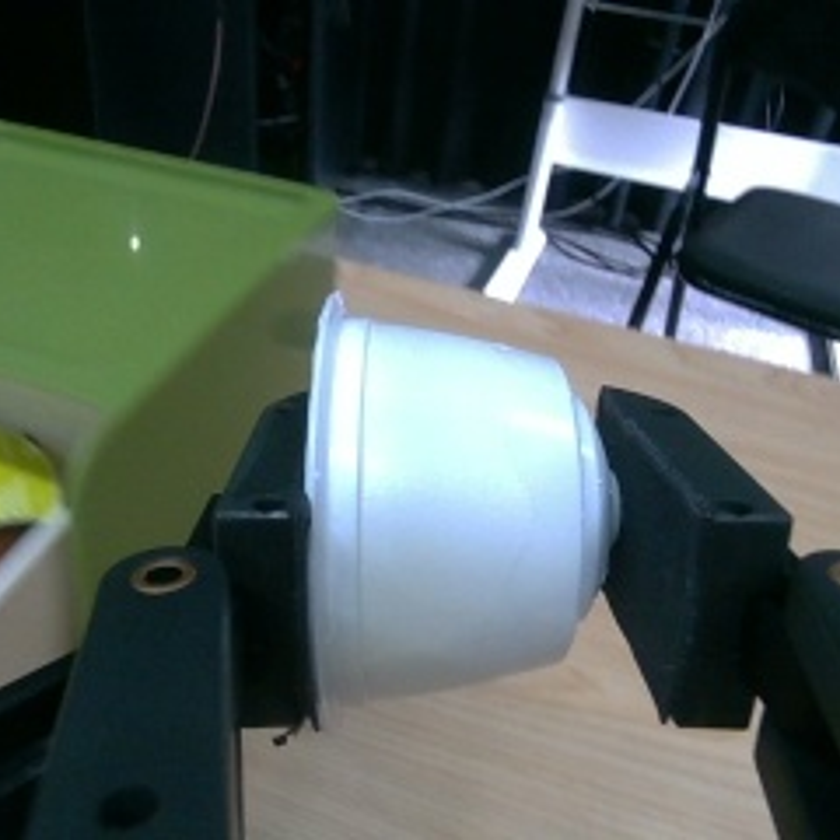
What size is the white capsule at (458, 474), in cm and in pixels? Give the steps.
True span ≈ 4.1 cm
Edge pixels: (455, 337), (465, 684)
Span in pixels = √((465 − 455)² + (684 − 337)²) = 347 px
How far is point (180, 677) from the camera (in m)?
0.057
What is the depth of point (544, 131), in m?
1.685
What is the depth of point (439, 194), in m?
2.159
